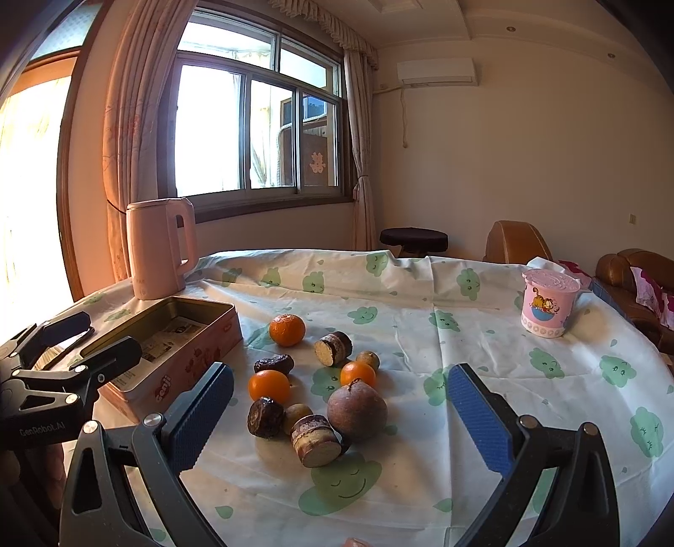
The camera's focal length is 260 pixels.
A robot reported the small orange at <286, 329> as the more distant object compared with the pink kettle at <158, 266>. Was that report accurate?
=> no
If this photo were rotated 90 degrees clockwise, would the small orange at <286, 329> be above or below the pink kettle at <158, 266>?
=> below
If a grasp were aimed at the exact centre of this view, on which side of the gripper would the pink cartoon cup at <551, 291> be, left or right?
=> right
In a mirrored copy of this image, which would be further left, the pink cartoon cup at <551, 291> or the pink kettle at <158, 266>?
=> the pink cartoon cup
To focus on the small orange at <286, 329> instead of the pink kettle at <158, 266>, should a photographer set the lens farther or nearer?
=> nearer
